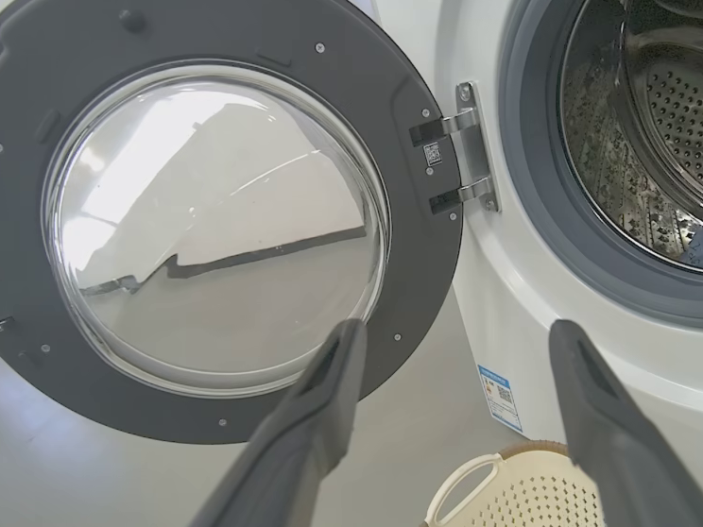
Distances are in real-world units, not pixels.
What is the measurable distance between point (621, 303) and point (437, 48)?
29.5cm

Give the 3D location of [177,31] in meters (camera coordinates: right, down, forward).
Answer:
(-0.129, -0.175, 0.368)

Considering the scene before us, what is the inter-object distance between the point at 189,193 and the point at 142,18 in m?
0.131

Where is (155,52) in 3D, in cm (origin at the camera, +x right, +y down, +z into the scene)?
(-14.5, -15.9, 37.1)

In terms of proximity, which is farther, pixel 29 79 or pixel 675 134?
pixel 675 134

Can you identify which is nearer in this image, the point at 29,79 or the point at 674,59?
the point at 29,79

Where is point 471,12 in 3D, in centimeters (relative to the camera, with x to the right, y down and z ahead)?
(10.5, -22.2, 38.5)

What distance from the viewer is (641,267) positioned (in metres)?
0.386

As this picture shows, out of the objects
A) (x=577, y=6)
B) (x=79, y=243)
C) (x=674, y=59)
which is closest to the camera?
(x=577, y=6)

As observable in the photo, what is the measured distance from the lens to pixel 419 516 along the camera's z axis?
1.933ft

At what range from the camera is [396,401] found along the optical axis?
80.8 cm

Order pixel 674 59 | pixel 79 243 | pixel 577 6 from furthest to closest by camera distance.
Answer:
1. pixel 674 59
2. pixel 79 243
3. pixel 577 6

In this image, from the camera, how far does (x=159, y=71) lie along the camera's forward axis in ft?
1.233

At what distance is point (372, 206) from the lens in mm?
431

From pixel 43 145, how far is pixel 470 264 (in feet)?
1.330

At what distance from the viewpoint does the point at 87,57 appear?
14.42 inches

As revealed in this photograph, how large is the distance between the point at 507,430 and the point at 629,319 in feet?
1.123

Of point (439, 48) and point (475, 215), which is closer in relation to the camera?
point (439, 48)

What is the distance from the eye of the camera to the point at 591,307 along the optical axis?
16.26 inches

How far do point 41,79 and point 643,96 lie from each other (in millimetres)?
598

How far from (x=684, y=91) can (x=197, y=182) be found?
1.758 feet

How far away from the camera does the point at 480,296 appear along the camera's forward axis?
0.536 metres

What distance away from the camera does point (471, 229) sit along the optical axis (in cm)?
49.8
